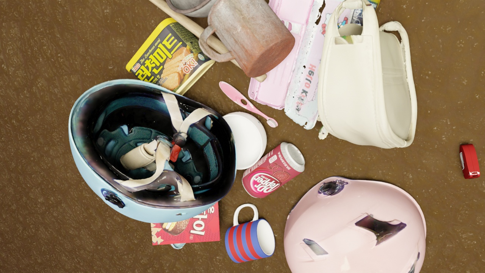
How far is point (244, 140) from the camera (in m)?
0.621
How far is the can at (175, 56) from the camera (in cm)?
63.4
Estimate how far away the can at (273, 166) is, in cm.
64.4
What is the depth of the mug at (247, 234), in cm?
71.7
